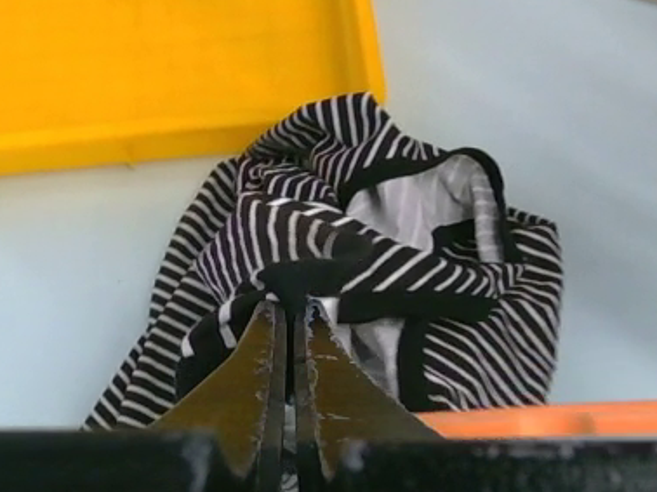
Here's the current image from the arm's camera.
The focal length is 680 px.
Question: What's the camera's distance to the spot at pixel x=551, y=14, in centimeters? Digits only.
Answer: 56.9

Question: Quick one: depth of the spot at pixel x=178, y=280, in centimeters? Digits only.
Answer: 46.0

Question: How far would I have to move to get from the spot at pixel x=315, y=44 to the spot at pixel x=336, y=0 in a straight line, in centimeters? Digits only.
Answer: 4.2

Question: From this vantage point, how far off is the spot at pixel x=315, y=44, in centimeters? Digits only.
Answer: 55.4

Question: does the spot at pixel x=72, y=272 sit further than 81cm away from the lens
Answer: no

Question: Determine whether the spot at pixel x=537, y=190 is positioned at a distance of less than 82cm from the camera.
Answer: yes

